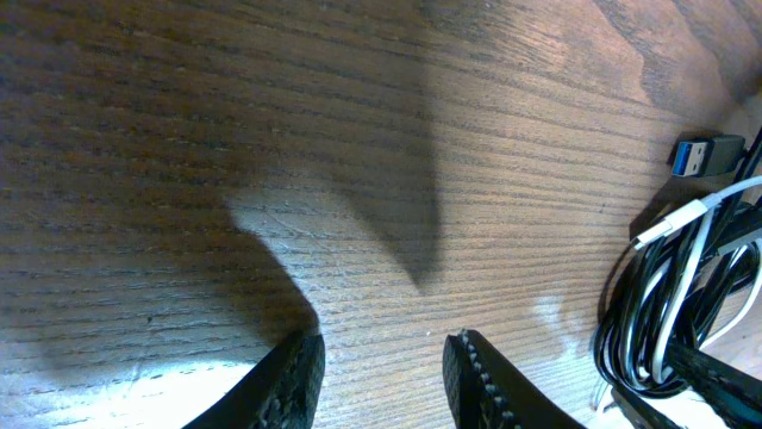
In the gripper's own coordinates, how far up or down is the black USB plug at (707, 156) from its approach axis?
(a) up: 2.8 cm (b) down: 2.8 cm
(a)
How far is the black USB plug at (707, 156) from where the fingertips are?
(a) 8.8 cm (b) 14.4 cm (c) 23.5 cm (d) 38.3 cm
(b)
